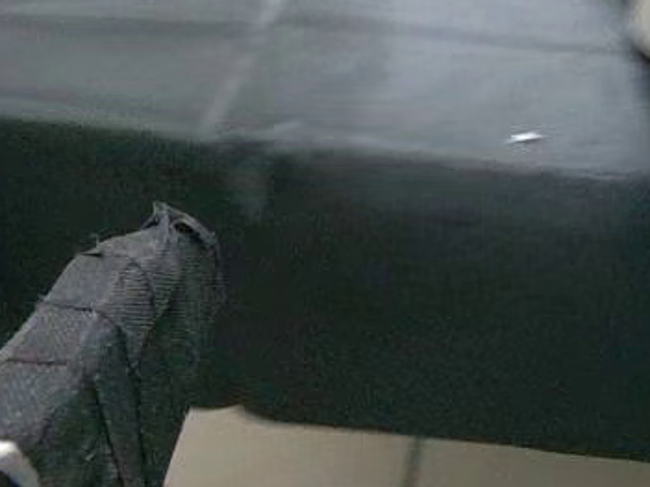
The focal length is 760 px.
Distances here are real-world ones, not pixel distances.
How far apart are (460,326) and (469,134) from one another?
0.210 feet

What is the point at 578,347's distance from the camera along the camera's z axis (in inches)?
9.60

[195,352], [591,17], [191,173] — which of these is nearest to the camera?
[195,352]

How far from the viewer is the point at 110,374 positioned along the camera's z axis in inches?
2.90

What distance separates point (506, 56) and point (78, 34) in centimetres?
16.6

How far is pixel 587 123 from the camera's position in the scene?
0.779 feet

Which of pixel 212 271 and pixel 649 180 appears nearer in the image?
pixel 212 271

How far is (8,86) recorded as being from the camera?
0.272m

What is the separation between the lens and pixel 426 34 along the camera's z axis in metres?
0.286

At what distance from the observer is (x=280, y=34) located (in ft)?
0.957

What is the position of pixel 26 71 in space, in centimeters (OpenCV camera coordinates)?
(-10.8, -6.3, 27.9)

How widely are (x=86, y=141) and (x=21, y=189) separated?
0.111ft

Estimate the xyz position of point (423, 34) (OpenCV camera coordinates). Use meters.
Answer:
(0.038, -0.081, 0.286)

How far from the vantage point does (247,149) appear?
24.5cm

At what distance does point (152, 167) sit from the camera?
25.3 centimetres

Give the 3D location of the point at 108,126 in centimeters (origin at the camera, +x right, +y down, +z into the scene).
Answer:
(-7.1, -3.9, 25.5)

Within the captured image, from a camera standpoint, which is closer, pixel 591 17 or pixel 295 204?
pixel 295 204

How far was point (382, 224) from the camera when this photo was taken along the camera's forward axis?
9.45 inches

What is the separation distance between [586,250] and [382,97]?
85 mm

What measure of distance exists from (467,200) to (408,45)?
0.266ft

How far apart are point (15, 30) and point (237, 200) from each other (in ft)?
0.418

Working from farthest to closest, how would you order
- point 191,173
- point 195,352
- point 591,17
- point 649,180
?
point 591,17 → point 191,173 → point 649,180 → point 195,352

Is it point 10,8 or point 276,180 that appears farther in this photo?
point 10,8
